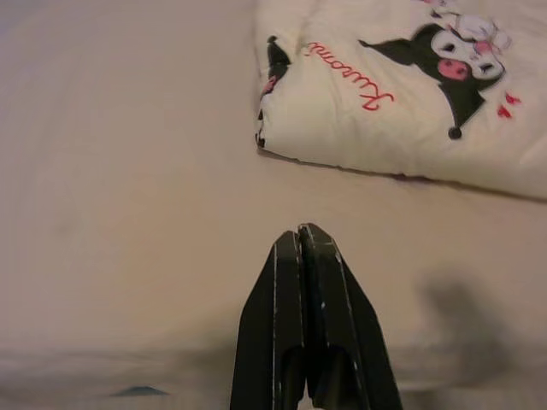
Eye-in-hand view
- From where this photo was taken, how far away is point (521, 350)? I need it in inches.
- roughly 15.2 inches
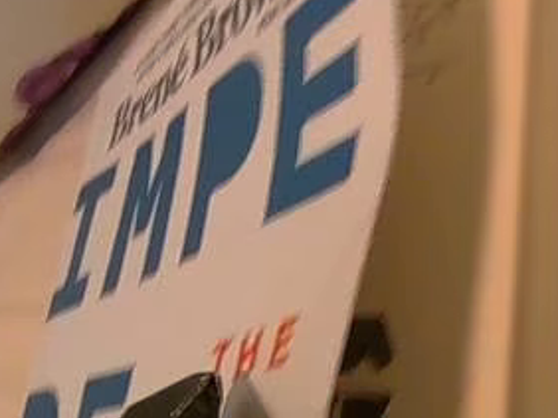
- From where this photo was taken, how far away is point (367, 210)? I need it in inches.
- roughly 4.2 inches
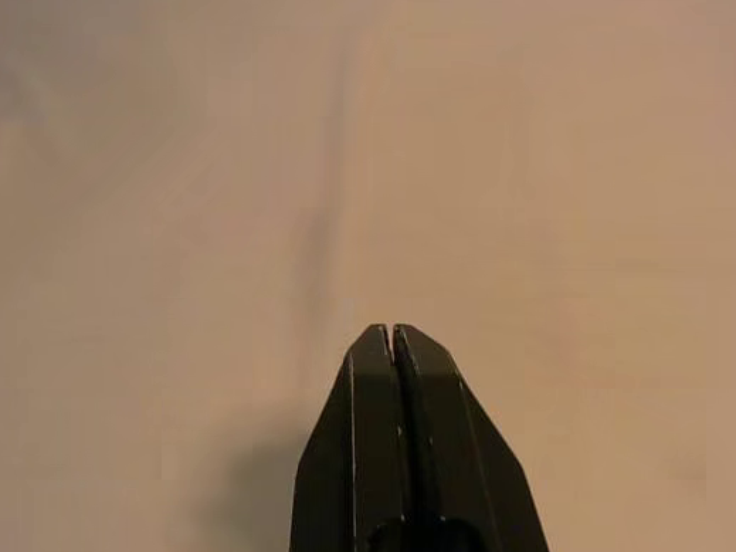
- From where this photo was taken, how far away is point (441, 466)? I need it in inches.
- roughly 2.8 inches
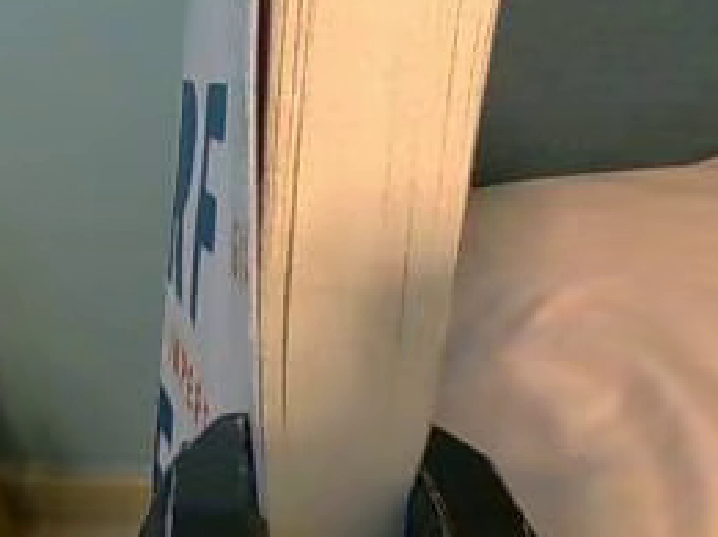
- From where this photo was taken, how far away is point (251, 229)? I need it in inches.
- roughly 3.3 inches
